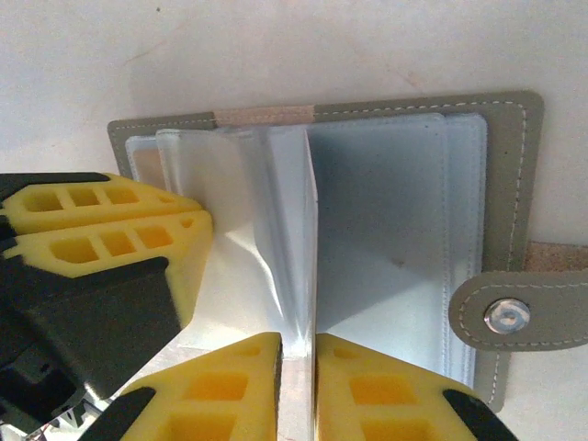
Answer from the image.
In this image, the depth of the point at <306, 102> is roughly 11.5 cm.
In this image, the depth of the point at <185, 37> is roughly 12.8 cm.
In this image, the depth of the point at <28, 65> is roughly 17.9 cm.
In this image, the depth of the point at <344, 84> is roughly 10.7 cm.
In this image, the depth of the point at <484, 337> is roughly 9.1 cm.
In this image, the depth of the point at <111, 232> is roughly 10.9 cm.
